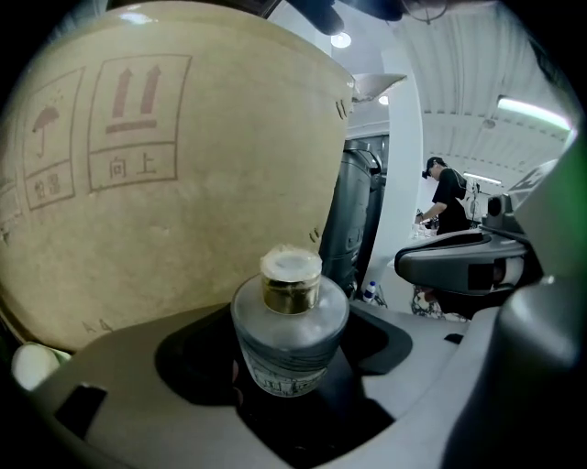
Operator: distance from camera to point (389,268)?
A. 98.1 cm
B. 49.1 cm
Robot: B
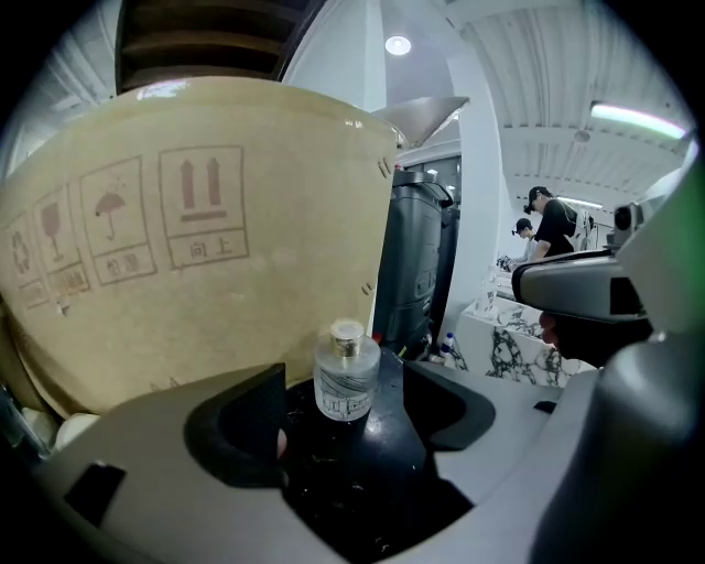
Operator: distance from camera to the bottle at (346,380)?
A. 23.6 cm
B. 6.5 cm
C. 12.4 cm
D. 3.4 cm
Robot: C
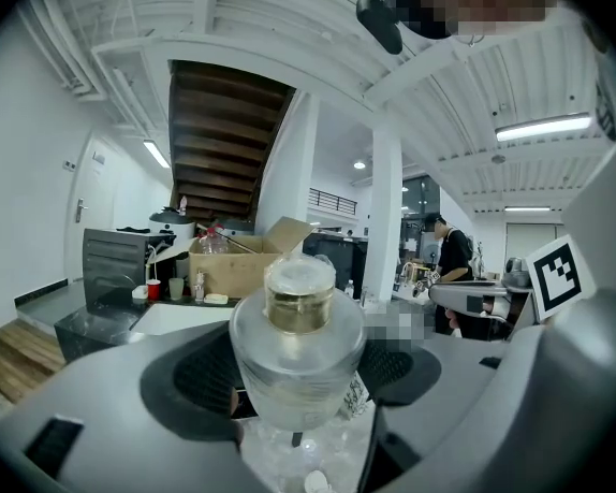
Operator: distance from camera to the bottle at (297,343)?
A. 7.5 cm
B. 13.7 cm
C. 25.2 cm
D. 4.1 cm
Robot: A
